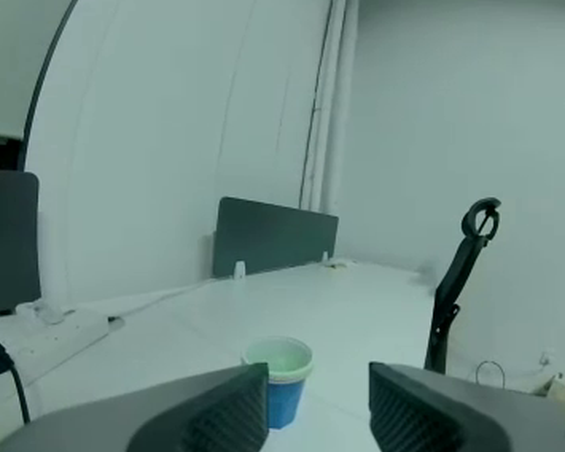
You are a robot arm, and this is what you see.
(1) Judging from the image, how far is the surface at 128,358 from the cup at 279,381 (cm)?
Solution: about 24.5 cm
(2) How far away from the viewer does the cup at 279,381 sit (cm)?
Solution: about 19.2 cm
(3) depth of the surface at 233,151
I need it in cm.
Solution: about 85.6 cm
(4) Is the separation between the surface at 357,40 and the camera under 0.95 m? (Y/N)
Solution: N
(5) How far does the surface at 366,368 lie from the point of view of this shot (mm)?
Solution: about 319 mm
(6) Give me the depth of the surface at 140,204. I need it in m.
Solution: about 0.610 m
